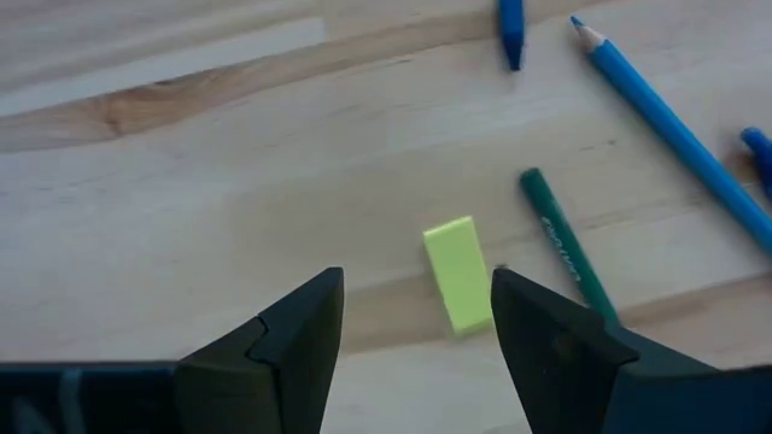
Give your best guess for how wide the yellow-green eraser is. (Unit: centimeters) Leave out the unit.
2.2
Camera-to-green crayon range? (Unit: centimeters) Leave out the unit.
15.7
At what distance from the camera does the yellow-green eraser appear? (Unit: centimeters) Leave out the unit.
16.1
